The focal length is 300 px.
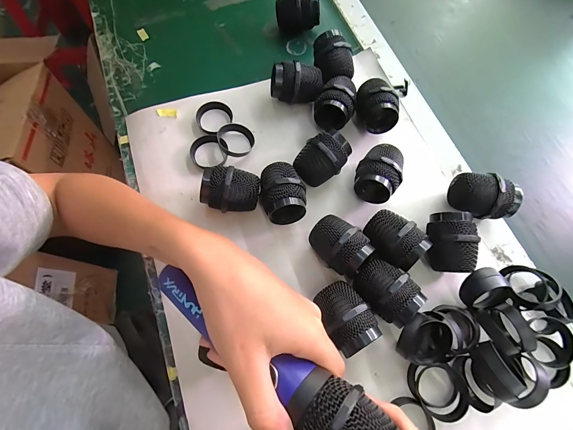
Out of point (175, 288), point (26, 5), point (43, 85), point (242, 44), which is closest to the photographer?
point (175, 288)

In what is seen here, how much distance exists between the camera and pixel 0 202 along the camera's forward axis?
245mm

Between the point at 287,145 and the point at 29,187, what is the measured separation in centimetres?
26.0

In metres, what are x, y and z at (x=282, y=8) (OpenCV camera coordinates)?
(-0.005, -0.282, 0.404)

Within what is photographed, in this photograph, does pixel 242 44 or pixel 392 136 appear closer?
pixel 392 136

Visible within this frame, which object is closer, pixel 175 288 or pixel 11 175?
pixel 175 288

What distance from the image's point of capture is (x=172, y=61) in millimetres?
432

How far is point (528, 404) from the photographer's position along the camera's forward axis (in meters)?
0.24

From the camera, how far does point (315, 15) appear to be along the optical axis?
0.41m

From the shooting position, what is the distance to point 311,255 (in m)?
0.32

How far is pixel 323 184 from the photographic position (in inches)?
13.38

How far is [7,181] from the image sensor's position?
25.6 centimetres

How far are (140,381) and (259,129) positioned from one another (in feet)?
1.04

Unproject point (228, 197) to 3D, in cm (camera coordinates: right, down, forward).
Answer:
(-5.8, -1.8, 29.6)

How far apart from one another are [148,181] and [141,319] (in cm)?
24.0

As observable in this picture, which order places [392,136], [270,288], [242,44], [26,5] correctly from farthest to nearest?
[26,5] → [242,44] → [392,136] → [270,288]

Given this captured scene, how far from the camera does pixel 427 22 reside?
0.91m

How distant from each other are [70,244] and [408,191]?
0.99 m

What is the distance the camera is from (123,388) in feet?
1.02

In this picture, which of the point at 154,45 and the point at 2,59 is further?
the point at 2,59

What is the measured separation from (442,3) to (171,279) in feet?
3.49

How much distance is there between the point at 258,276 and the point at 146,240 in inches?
3.56

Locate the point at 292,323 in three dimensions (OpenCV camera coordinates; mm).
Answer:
(4, 67, 183)
